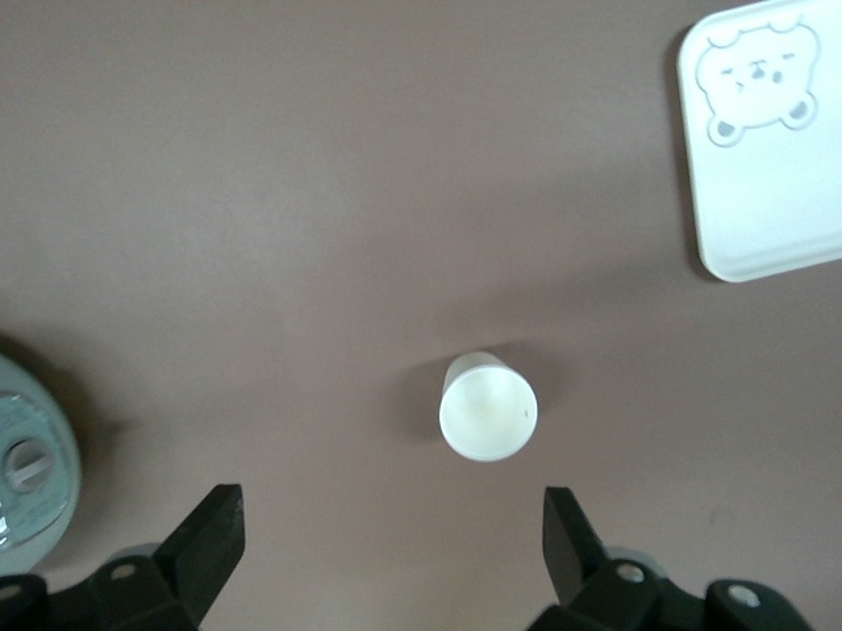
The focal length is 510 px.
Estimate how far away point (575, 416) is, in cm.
48.9
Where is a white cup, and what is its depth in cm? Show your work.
Location: (507, 408)
Endpoints: (441, 406), (537, 406)
Size in pixels = 537 − 441 = 96 px
Real size ≈ 7.7 cm
Depth = focal length × real size / size in pixels = 510 × 7.7 / 96 = 40.9 cm
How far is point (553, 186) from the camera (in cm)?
44.2
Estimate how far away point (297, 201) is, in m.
0.440
